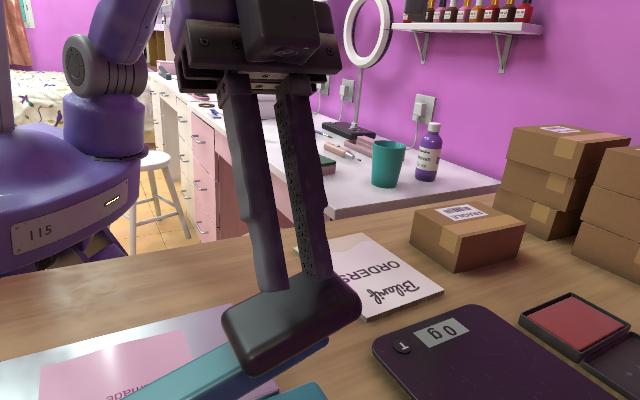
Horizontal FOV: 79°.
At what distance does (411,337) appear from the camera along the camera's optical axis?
403 millimetres

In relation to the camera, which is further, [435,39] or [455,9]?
[435,39]

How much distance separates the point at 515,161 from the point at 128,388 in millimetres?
695

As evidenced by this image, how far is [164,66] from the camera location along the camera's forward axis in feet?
9.219

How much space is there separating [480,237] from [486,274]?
0.057m

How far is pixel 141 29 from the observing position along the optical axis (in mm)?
677

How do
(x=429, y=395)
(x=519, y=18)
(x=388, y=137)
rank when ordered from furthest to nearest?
(x=388, y=137), (x=519, y=18), (x=429, y=395)

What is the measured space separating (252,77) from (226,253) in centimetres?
40.2

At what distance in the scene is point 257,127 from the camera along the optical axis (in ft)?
0.640

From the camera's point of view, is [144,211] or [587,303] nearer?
[587,303]

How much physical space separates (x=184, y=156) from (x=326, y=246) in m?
2.107

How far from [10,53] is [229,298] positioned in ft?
17.318

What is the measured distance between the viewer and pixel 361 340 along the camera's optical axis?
16.49 inches

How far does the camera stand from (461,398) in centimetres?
33.6

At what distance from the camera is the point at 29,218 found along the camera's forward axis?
57.3cm

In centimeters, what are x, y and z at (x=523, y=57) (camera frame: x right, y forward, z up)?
(48.3, 92.3, 33.8)

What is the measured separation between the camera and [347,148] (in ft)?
3.956

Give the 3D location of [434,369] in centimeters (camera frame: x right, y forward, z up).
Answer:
(10.7, 36.4, -15.9)

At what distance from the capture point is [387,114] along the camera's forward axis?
1.371 meters

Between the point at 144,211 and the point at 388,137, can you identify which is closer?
the point at 388,137

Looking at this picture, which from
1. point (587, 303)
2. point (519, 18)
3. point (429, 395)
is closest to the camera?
point (429, 395)

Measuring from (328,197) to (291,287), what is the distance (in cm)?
59.2

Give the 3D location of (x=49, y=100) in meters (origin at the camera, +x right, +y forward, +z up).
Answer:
(-2.164, 3.108, 0.796)
